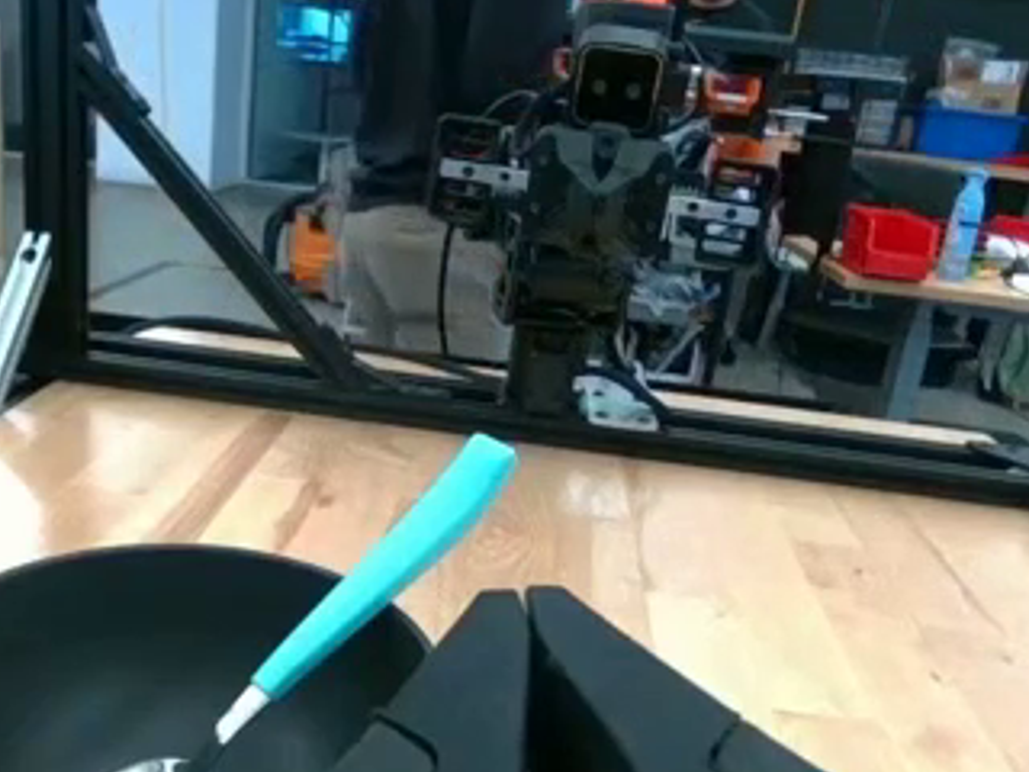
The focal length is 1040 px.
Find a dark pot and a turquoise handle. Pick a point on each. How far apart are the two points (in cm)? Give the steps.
Dark pot: pixel (72, 670), depth ≈ 32.7 cm
Turquoise handle: pixel (464, 490), depth ≈ 32.8 cm
Offset across the image ≈ 13.6 cm
Depth offset = 32.8 - 32.7 = 0.1 cm
Straight-line distance = sqrt(offset across the image^2 + depth offset^2) = sqrt(13.6^2 + 0.1^2) = 13.6 cm
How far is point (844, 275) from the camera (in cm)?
228.9
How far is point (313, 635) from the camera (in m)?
0.313
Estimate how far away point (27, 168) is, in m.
0.727
